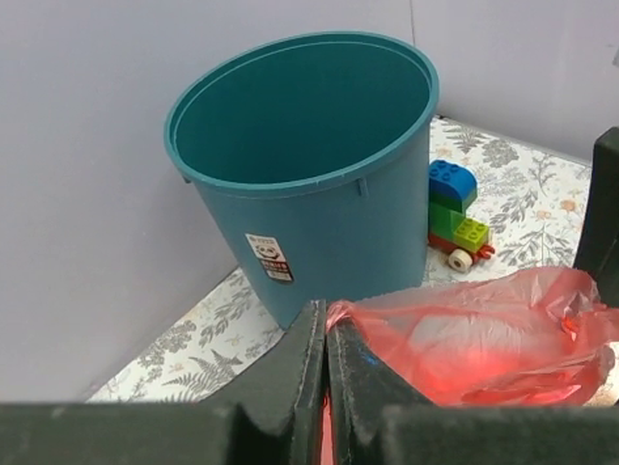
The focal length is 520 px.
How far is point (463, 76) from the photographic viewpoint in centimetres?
82.4

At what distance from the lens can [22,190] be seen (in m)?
0.492

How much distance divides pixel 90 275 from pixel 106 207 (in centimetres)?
8.0

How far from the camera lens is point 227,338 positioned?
63.4cm

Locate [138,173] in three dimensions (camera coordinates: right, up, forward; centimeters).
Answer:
(-18.8, 6.4, 57.4)

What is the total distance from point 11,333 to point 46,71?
0.866 ft

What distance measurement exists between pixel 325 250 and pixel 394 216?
0.221 ft

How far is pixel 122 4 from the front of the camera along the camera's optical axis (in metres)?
0.499

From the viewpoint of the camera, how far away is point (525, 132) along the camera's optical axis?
0.807m

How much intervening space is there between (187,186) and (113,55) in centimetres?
17.3

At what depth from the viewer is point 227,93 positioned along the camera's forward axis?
53.9 cm

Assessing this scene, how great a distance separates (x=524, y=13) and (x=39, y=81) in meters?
0.603

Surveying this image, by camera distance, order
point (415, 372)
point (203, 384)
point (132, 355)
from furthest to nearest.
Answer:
point (132, 355)
point (203, 384)
point (415, 372)

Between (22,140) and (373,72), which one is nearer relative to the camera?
(22,140)

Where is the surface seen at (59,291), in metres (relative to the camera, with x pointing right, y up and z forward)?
(-0.267, -0.063, 0.555)

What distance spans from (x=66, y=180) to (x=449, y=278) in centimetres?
44.2

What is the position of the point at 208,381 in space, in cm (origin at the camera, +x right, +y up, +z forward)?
(-11.7, -17.4, 59.6)

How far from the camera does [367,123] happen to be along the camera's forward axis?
0.570 metres

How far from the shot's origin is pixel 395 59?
0.502 m

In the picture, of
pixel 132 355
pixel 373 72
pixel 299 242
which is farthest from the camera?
pixel 132 355

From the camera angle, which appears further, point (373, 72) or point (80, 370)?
point (80, 370)

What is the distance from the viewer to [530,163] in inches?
29.18

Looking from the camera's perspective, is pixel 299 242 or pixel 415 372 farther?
pixel 299 242
